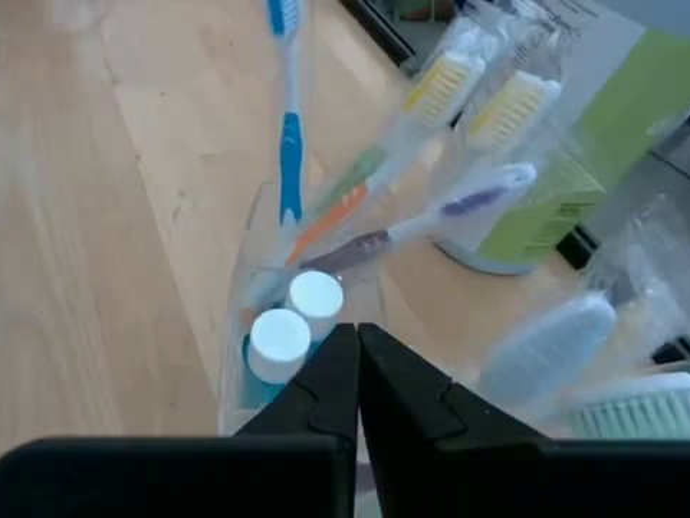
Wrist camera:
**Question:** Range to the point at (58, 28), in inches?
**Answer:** Estimated at 16.2 in.

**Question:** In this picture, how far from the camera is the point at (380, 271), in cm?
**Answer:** I'd say 33.3 cm.

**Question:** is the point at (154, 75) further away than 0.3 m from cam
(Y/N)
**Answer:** Y.

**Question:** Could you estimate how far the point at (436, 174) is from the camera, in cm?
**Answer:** Estimated at 35.7 cm.

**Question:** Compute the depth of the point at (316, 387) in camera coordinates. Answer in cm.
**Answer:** It's 7.1 cm away.

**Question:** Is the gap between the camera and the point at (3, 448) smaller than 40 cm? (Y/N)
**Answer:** Y.

